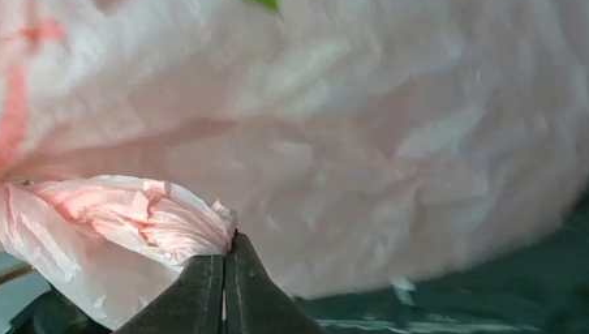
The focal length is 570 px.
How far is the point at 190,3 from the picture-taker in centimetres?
16.7

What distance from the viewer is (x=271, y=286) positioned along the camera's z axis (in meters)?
0.103

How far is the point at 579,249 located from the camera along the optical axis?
0.294 m

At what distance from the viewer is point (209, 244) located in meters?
0.126

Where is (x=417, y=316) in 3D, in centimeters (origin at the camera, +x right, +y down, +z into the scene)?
(7.9, 9.7, 37.5)

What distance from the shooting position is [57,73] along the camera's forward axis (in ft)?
0.577

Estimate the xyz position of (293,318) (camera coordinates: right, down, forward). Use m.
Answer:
(0.000, 0.024, 0.088)

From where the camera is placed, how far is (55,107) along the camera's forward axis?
0.178 metres

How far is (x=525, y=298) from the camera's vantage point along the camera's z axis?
0.320 meters

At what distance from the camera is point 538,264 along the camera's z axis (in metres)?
0.310

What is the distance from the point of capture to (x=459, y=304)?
1.153 ft

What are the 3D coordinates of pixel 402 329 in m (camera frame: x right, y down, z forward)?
(0.071, 0.109, 0.386)
